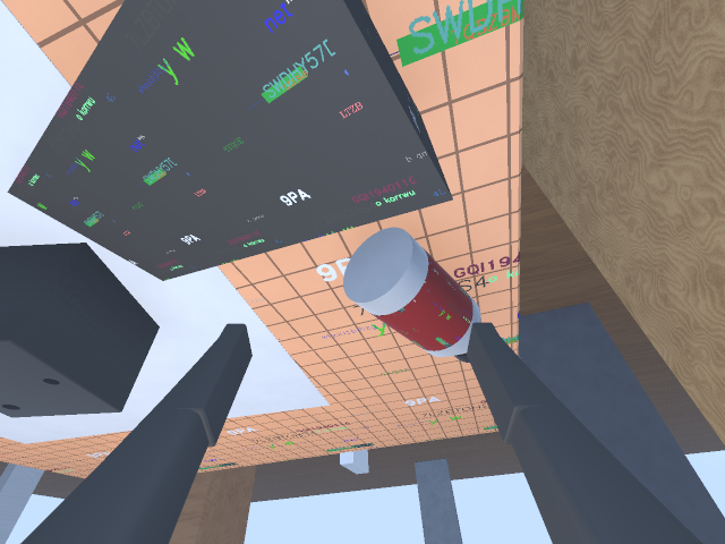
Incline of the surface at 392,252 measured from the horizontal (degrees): 90
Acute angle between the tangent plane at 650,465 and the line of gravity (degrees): 0
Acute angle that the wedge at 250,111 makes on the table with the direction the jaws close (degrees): 34
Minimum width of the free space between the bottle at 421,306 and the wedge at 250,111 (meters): 0.043
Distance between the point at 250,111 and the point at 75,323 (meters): 0.169
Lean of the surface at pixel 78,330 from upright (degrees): 0
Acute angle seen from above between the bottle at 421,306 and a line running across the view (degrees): 50
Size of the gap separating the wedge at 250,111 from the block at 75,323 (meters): 0.004
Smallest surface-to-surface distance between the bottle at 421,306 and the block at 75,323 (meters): 0.146
